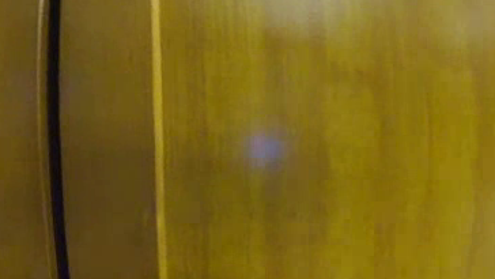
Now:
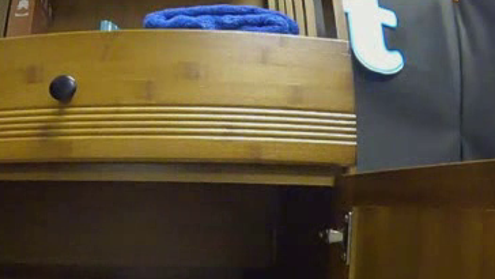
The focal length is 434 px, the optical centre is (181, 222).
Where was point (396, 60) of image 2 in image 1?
out of view
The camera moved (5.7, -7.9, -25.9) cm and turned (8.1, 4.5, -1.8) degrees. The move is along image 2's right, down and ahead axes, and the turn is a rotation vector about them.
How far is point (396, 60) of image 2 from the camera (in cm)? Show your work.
Same point in image 1: out of view, so can't triangulate
Depth ≈ 101.4 cm
